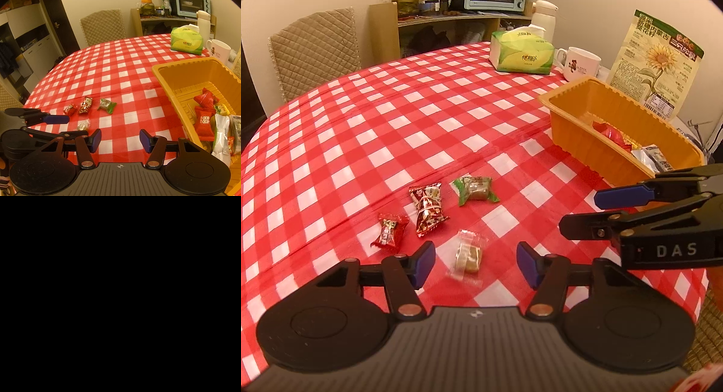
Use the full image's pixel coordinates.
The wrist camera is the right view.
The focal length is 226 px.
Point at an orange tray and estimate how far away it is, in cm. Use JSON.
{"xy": [578, 132], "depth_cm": 24.5}
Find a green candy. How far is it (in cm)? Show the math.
Position in the image: (476, 189)
Edge pixels: (473, 176), (476, 200)
Size in pixels = sqrt((476 - 473)^2 + (200 - 176)^2) = 24 px
Actual size: about 2.5 cm
Depth = focal length * actual size / size in pixels = 226 * 2.5 / 24 = 23.5 cm
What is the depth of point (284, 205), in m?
0.208
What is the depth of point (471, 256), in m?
0.184
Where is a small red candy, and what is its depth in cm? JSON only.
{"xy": [388, 231], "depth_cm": 18.4}
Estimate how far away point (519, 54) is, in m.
0.425
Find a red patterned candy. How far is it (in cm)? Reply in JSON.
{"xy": [427, 207], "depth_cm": 20.5}
